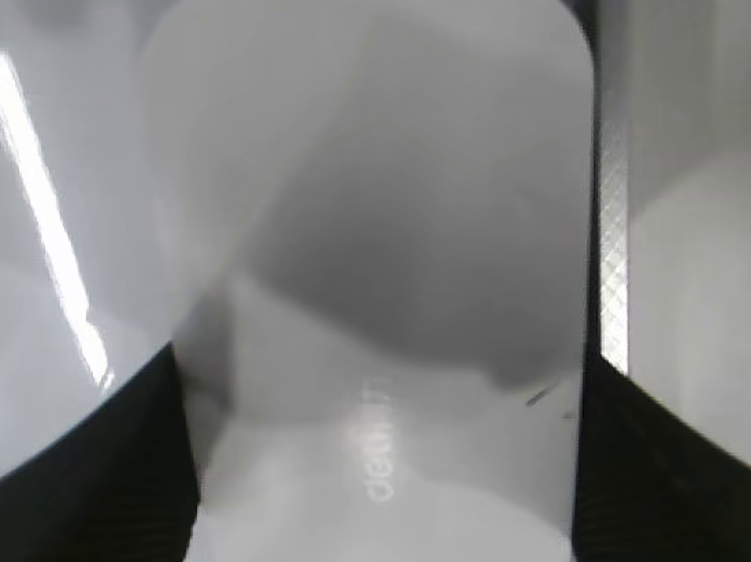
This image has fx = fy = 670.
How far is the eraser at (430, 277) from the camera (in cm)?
9.4
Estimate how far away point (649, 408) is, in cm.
9.0
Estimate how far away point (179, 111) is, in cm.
9.0
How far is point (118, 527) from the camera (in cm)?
7.9
